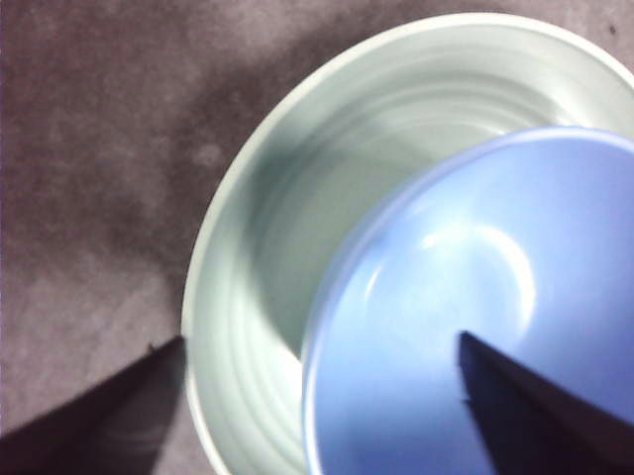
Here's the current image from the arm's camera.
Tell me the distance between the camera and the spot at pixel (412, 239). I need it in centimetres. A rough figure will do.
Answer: approx. 16 cm
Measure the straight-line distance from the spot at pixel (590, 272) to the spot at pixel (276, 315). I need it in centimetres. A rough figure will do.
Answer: approx. 11 cm
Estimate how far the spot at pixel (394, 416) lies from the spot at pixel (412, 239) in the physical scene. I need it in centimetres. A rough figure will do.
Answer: approx. 6 cm
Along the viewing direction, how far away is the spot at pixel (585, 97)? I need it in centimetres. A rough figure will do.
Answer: approx. 16 cm
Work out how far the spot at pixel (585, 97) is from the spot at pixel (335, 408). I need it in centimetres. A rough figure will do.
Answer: approx. 14 cm
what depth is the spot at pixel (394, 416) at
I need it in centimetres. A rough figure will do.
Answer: approx. 16 cm
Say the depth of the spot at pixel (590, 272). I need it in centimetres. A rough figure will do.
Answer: approx. 16 cm
